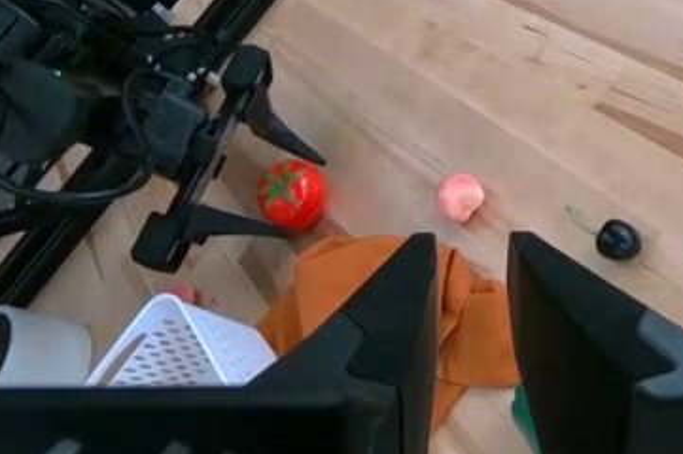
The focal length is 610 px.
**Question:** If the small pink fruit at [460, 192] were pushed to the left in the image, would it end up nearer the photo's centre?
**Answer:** yes

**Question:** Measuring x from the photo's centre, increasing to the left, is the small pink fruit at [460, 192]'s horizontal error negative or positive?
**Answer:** negative

